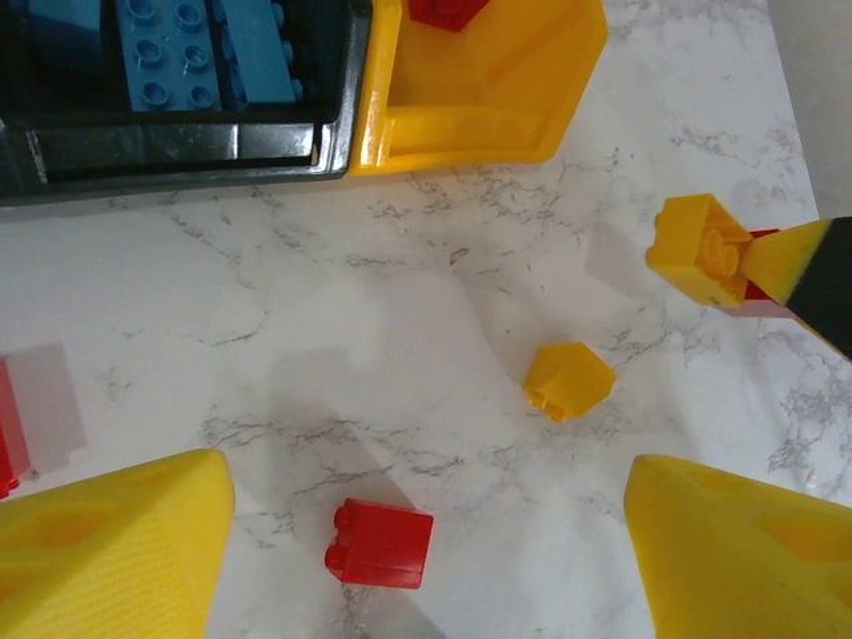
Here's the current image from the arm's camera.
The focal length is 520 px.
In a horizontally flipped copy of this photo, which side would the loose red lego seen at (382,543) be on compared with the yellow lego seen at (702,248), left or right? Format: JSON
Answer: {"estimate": "right"}
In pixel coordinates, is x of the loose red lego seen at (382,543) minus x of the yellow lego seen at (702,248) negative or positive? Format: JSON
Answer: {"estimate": "negative"}
